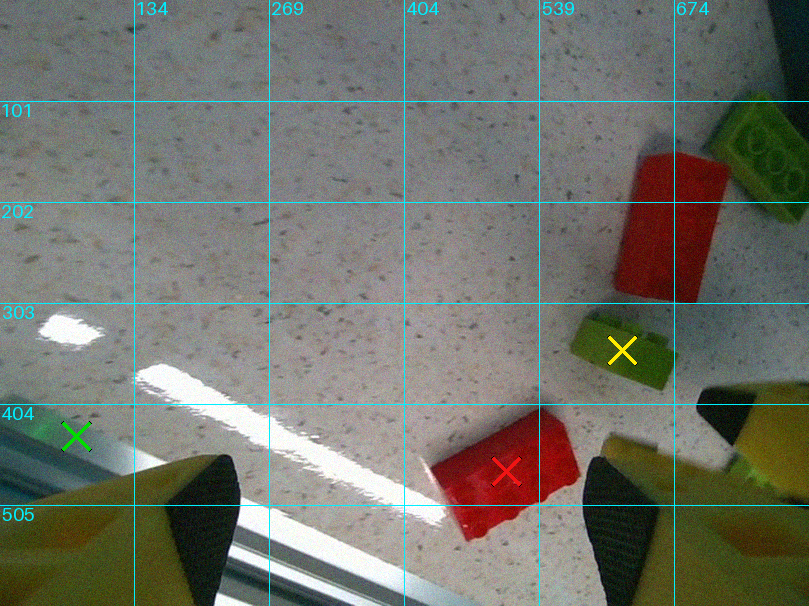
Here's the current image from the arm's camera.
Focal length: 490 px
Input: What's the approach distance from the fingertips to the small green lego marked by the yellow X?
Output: 11.2 centimeters.
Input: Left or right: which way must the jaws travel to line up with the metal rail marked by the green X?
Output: Left.
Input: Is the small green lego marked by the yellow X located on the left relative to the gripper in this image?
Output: No.
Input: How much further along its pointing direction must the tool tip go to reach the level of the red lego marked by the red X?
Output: 9.5 centimeters.
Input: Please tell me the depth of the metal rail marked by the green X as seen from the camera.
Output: 18.8 centimeters.
